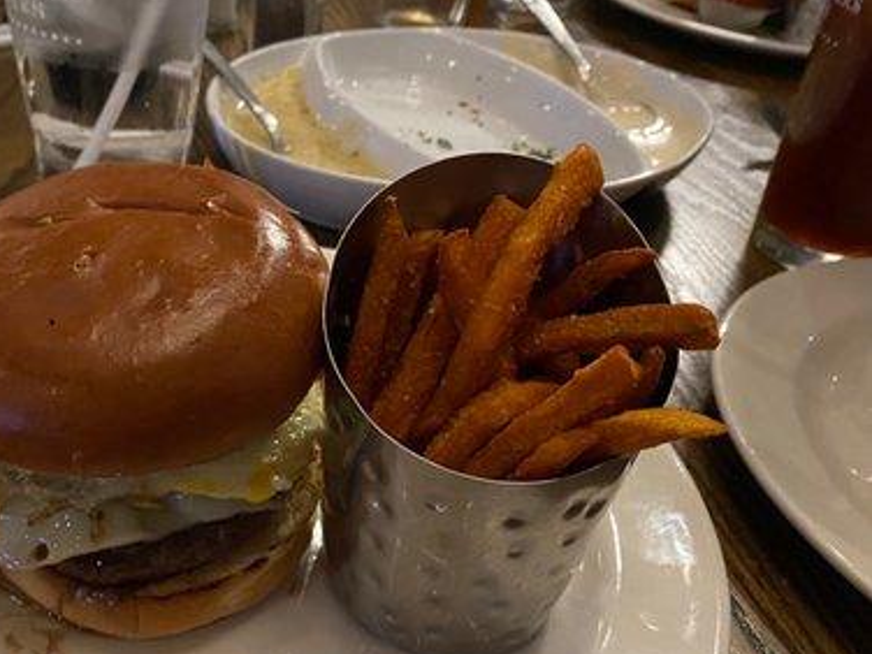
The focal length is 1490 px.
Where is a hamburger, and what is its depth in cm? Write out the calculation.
Position in the image: (131, 393)
Edge pixels: (103, 165), (158, 634)
Span in the image = √((158 - 103)² + (634 - 165)²) = 472 px
True span ≈ 11.9 cm
Distance from the camera = focal length · true span / span in the image = 1490 · 11.9 / 472 = 37.6 cm
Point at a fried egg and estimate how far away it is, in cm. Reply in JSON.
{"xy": [126, 504], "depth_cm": 38.6}
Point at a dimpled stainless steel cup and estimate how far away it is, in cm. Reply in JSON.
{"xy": [430, 511], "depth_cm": 34.9}
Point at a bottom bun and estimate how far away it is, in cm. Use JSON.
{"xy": [156, 606], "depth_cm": 37.7}
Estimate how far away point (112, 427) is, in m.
0.355
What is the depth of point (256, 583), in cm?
38.6
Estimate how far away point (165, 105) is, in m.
0.567
